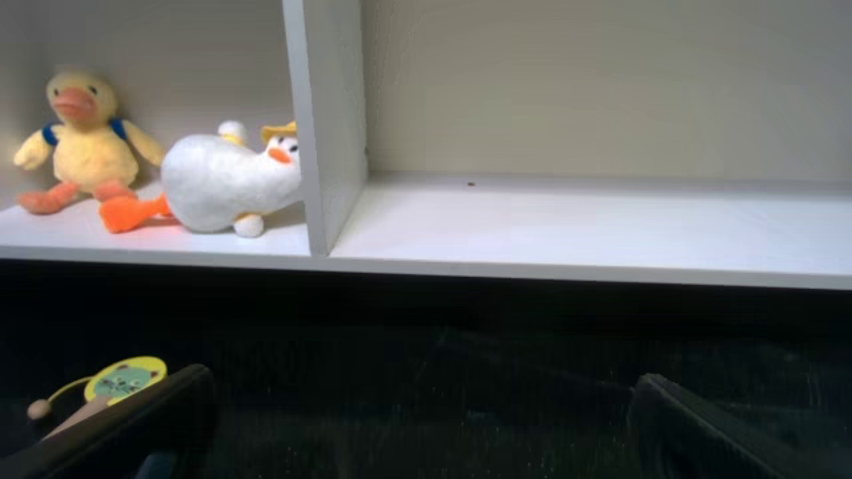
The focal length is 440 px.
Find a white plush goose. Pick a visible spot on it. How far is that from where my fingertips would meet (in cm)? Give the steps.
Where the fingertips would meet: at (425, 377), depth ≈ 9.9 cm
White plush goose: at (228, 180), depth ≈ 34.0 cm
Ahead = object depth - fingertip depth = 34.0 - 9.9 = 24.1 cm
Right of the fingertips ≈ -15.3 cm
Down from the fingertips ≈ -8.0 cm
Straight-line distance = √(ahead² + right² + down²) = √(24.1² + (-15.3)² + (-8.0)²) = 29.6 cm
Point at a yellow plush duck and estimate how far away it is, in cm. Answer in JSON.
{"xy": [80, 127], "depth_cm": 38.9}
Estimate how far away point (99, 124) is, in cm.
39.8
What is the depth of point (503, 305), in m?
0.41
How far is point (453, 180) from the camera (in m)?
0.48
